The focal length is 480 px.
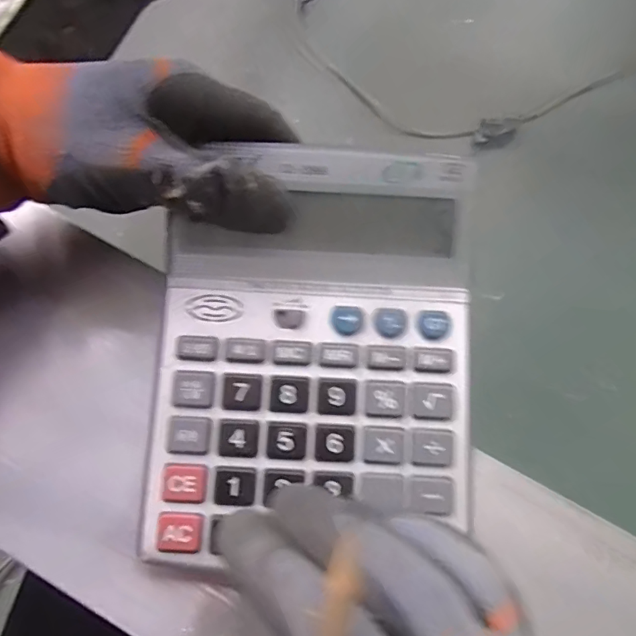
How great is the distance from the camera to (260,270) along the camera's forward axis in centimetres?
23.6

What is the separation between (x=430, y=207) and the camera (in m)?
0.233

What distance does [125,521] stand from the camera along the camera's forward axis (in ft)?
0.723

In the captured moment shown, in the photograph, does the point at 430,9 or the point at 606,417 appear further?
the point at 430,9

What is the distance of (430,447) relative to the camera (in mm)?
214

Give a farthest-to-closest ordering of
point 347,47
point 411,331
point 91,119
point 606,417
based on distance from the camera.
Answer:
point 347,47
point 606,417
point 411,331
point 91,119

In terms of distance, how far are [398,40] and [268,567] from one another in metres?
1.000

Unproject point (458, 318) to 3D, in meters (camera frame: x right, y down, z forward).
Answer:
(0.067, 0.001, 0.229)

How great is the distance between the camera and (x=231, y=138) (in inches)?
9.02

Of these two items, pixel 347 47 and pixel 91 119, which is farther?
pixel 347 47

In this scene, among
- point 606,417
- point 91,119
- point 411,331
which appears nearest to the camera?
point 91,119

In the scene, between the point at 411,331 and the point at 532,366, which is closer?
the point at 411,331

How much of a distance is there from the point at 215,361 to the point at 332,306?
6.1 cm

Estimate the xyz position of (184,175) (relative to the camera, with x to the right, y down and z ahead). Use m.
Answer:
(-0.055, -0.058, 0.205)

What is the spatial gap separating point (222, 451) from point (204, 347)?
49 millimetres

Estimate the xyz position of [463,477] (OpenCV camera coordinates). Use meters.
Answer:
(0.066, 0.072, 0.212)

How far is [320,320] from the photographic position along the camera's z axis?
22.9cm

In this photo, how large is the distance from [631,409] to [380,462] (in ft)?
2.395

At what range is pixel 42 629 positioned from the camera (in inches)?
15.20

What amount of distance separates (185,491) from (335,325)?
0.100 meters

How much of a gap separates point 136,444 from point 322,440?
88 mm

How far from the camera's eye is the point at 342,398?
0.721 ft

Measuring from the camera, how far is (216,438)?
0.711ft
